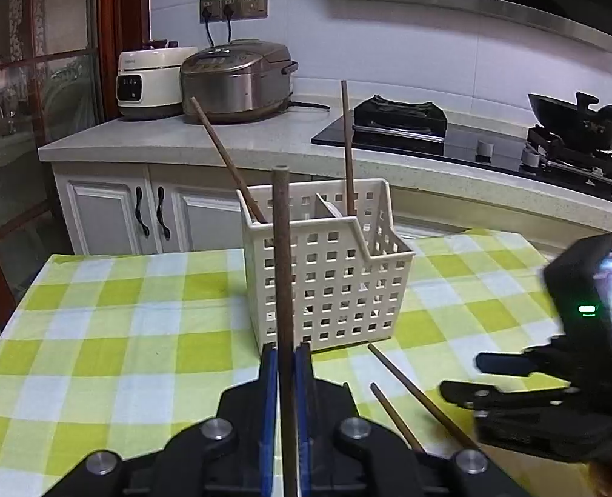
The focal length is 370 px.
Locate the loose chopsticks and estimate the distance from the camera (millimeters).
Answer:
[421, 396], 312 millimeters

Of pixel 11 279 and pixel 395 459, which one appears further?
pixel 11 279

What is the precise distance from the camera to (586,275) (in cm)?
14.1

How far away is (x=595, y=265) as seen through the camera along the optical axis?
145 mm

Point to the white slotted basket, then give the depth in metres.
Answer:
(337,285), 0.321 metres

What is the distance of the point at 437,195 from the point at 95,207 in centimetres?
84.1

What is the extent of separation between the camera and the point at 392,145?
0.713m

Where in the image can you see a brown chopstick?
[282,254]

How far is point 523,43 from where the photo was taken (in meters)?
0.881

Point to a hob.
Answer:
(470, 151)

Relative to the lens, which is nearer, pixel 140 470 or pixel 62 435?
pixel 140 470

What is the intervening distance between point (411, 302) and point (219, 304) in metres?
0.229

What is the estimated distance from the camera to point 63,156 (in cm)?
81.7

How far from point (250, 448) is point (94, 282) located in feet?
1.533

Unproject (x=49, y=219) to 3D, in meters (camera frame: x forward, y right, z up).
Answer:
(1.089, -0.896, 0.112)

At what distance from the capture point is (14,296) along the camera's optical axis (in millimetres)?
947

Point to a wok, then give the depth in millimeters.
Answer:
[582,121], 625 millimeters

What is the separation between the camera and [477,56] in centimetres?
95.3

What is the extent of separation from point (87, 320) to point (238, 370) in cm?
20.0

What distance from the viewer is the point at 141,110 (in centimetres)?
98.9

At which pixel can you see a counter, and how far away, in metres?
(143, 133), 0.866 metres

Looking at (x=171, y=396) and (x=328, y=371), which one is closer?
(x=171, y=396)

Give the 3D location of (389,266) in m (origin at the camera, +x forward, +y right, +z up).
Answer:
(0.327, 0.075, -0.016)
